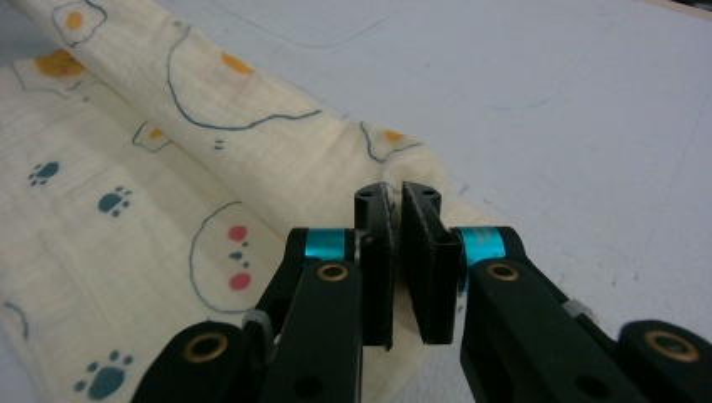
In the real scene, point x=618, y=185 and point x=318, y=150 are separated by 14.7 cm, point to point.
Straight-line distance, point x=168, y=71 to point x=155, y=78: 0.8 cm.
The camera depth at point x=682, y=202 is 17.0 cm.
A string stretched from point x=439, y=46 to point x=554, y=162 would measure 11.9 cm.
Between point x=554, y=162 and point x=439, y=46, the lens is nearest to point x=554, y=162.
Between point x=318, y=150 and point x=155, y=78, the one that lies farther from the camera is point x=155, y=78.
Looking through the camera, point x=618, y=185 is about 17.6 cm away.
